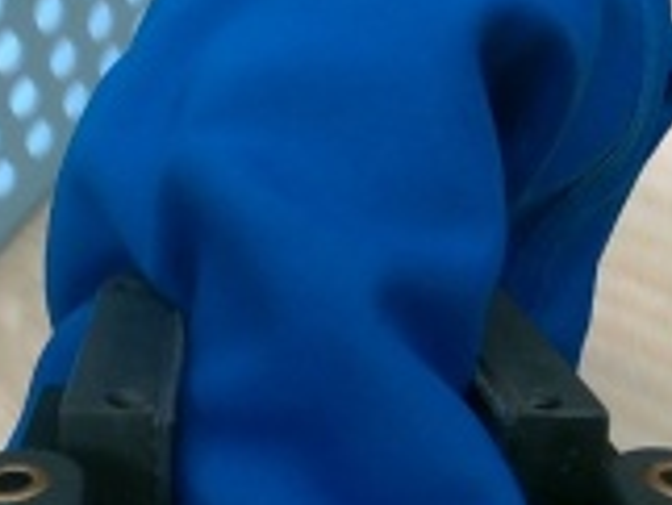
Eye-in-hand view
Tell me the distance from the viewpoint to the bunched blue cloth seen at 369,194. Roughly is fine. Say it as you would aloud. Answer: Seven centimetres
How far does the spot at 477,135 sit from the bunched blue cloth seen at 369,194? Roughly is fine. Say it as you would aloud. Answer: One centimetre
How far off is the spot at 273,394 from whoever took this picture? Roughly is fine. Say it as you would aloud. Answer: Seven centimetres
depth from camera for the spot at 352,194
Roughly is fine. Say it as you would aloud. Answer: Seven centimetres
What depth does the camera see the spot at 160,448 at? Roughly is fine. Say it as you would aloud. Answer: Seven centimetres
